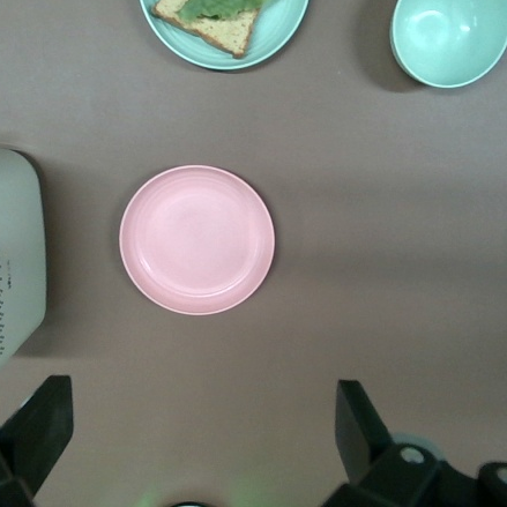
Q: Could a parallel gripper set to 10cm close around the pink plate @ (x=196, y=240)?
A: No.
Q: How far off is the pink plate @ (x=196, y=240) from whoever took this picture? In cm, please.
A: 59.6cm.
